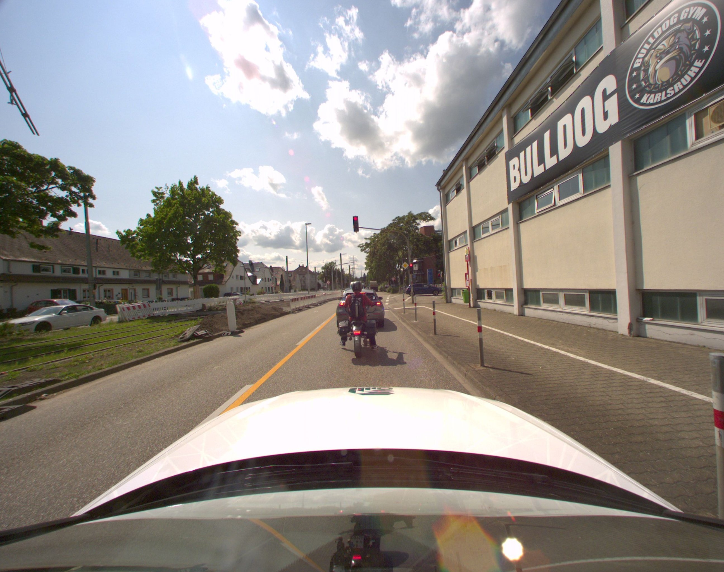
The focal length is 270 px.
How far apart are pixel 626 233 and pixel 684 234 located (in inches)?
40.0

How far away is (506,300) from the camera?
11455 millimetres

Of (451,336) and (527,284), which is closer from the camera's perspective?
(451,336)

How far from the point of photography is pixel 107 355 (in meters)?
7.35

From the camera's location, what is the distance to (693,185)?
4.76m

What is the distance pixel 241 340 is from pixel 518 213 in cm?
1082

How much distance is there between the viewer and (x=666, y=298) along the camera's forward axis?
538 cm

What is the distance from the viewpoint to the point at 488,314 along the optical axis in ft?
36.3

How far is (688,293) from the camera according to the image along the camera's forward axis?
5.00 m

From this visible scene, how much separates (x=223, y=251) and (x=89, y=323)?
39.3 ft

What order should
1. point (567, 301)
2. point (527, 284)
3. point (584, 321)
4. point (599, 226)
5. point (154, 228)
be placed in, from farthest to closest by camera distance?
point (154, 228) > point (527, 284) > point (567, 301) > point (584, 321) > point (599, 226)

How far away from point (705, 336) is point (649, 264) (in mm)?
1573

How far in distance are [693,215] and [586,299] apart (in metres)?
2.95

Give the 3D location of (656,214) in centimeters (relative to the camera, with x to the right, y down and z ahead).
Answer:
(577, -138, 540)

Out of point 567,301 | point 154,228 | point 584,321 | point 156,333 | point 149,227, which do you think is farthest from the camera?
point 149,227

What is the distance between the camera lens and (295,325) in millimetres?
11489

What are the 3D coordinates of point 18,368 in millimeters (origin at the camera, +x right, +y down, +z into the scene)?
(-8380, 1992, 6513)

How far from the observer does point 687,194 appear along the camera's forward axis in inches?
191

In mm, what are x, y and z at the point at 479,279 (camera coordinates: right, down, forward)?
(5778, -262, 13956)

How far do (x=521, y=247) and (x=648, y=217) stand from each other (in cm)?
450

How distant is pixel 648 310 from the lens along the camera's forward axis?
19.0 feet

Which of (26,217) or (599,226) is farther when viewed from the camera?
(26,217)

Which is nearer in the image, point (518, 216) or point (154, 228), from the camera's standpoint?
point (518, 216)
